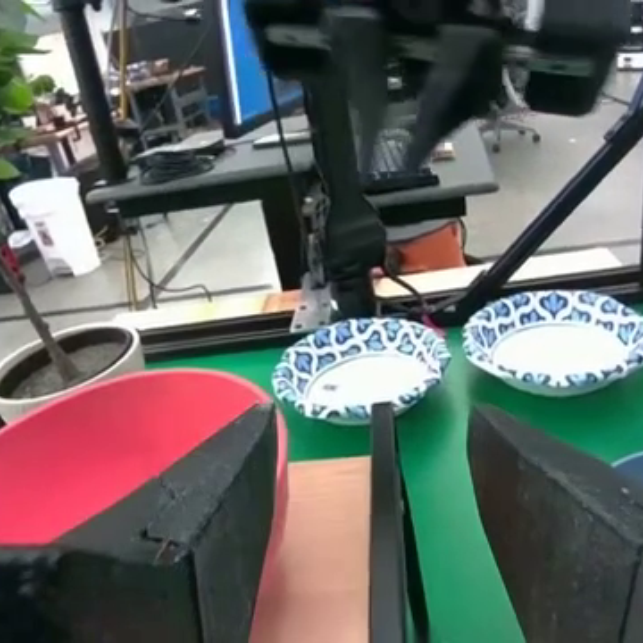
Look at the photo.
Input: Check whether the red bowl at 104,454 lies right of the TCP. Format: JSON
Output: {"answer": false}
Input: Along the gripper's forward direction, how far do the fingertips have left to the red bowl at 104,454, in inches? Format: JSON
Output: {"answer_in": 5.8}
